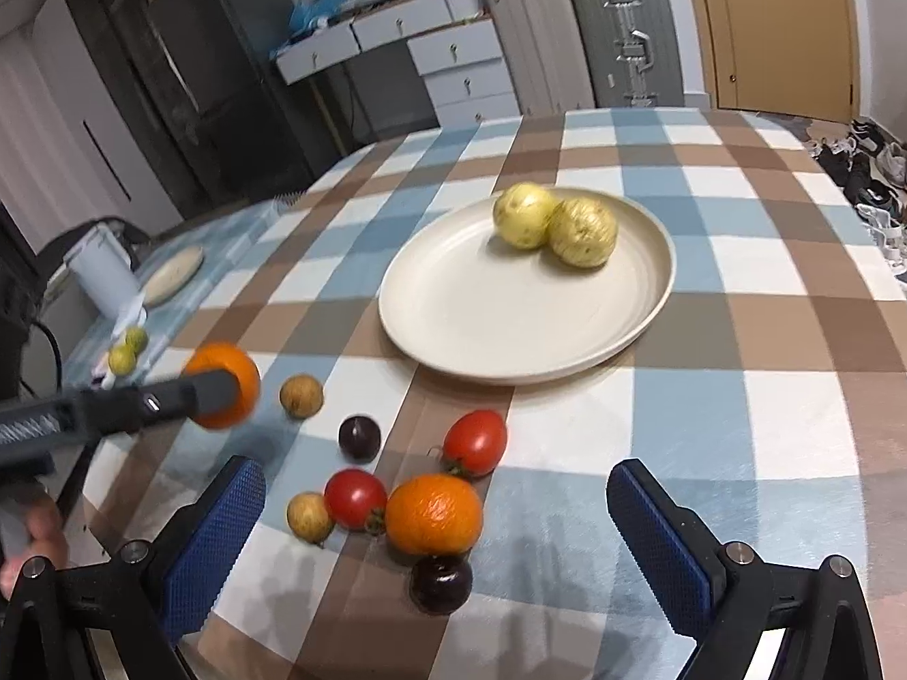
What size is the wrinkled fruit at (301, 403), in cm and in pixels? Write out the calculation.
True size ≈ 2.9 cm
Endpoints: (301, 374), (301, 419)
Apparent size = 419 - 374 = 45 px
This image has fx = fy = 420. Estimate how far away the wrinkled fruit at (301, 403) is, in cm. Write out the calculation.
Distance = focal length × true size / apparent size = 420 × 2.9 / 45 = 27.1 cm
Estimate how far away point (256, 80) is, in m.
1.545
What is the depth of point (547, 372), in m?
0.198
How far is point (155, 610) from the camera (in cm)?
5.4
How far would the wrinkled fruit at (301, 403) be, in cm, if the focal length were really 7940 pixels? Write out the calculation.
Distance = focal length × true size / apparent size = 7940 × 2.9 / 45 = 511.7 cm
